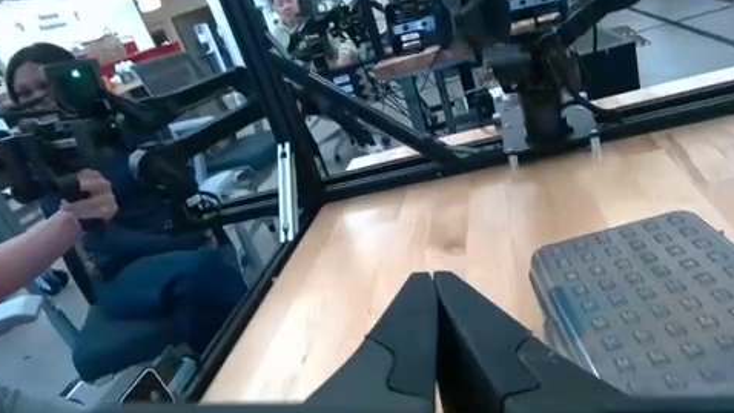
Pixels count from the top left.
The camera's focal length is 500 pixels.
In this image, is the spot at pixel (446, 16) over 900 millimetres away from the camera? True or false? False
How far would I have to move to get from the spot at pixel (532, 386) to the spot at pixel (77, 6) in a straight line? Roughly 6012 millimetres
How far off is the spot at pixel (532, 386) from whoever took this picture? Roughly 60 millimetres
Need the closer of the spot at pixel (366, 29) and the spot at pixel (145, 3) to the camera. The spot at pixel (366, 29)
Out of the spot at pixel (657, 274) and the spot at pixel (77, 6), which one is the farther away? The spot at pixel (77, 6)
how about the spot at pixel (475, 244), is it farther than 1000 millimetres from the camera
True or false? False
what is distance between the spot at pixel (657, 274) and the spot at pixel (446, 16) Roughly 312 millimetres
